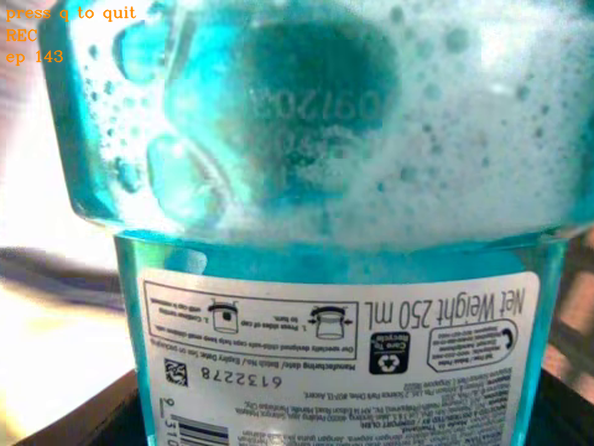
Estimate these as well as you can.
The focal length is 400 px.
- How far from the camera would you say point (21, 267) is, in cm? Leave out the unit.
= 19.9
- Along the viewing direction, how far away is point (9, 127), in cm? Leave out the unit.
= 16.1
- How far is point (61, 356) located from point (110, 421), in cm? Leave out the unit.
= 17.8
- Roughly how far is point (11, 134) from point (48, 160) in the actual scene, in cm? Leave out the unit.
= 2.1
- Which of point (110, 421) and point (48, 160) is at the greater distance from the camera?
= point (48, 160)
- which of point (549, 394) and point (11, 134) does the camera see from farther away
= point (11, 134)
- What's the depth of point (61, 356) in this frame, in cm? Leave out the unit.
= 21.0
